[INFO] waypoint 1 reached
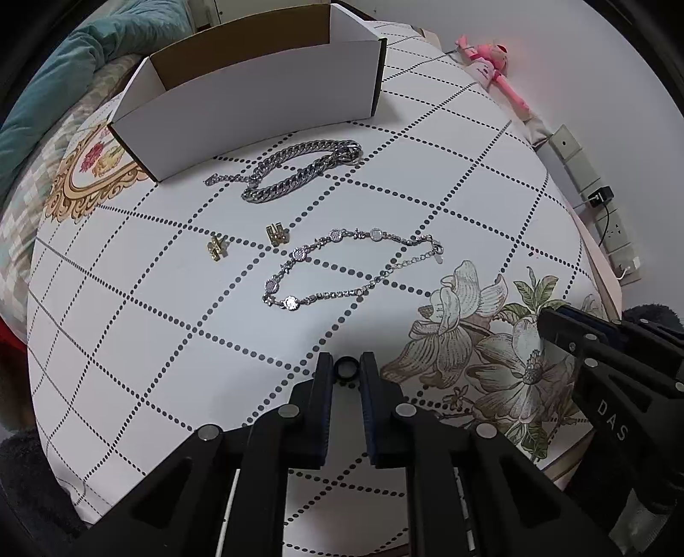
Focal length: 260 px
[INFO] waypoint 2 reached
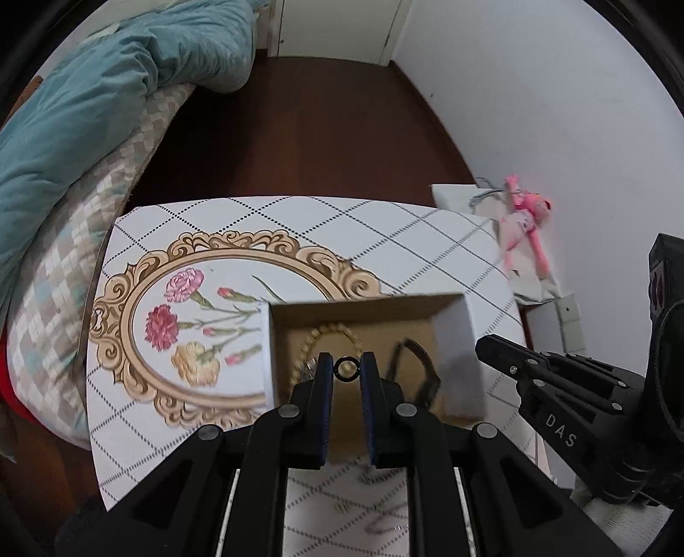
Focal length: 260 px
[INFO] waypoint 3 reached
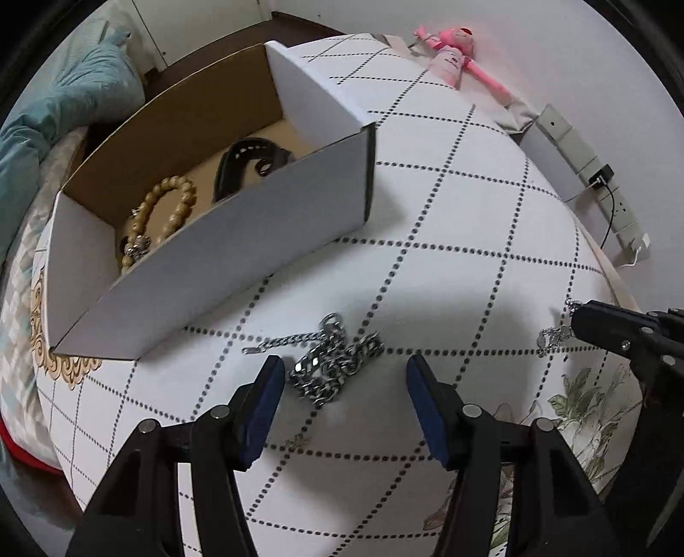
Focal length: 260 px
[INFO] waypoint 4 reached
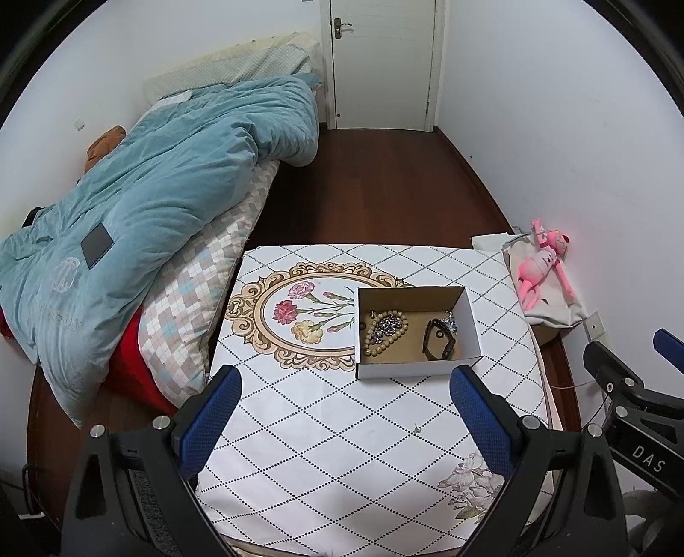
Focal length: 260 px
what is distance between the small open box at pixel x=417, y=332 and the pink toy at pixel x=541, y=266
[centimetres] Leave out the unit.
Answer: 66.2
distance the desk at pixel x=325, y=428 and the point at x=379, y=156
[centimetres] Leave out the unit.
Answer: 172.6
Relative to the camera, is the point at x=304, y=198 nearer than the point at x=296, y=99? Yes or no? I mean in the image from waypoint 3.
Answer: Yes.
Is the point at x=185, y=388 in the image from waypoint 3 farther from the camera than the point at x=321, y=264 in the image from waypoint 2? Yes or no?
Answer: No.
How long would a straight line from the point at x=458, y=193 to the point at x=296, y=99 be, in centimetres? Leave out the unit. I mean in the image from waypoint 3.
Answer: 11.2
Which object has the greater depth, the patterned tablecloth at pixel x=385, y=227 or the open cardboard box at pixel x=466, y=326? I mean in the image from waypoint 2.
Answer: patterned tablecloth
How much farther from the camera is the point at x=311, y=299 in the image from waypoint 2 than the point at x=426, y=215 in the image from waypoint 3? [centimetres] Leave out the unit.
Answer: 12.3
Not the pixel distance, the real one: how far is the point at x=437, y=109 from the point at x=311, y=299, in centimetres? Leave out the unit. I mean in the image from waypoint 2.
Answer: 139.6
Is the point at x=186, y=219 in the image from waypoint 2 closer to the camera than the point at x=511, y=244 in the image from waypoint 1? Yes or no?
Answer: No.
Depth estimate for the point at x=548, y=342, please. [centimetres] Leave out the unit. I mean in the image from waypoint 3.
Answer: 12.1
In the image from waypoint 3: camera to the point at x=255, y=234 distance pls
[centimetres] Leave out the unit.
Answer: 9.6
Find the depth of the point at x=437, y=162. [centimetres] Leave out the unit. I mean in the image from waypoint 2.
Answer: 107.7
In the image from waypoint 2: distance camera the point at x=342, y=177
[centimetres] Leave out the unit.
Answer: 91.8
